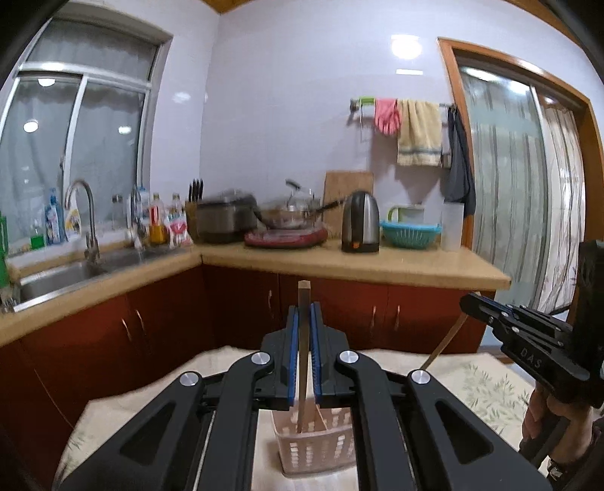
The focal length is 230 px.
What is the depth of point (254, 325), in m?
0.874
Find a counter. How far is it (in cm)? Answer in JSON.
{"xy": [378, 264], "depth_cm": 69.6}
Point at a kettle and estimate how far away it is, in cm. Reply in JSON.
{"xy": [361, 221], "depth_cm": 79.6}
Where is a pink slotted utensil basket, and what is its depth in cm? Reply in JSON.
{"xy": [317, 450], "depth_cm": 21.0}
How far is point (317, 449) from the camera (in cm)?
20.9
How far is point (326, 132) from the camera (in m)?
1.164
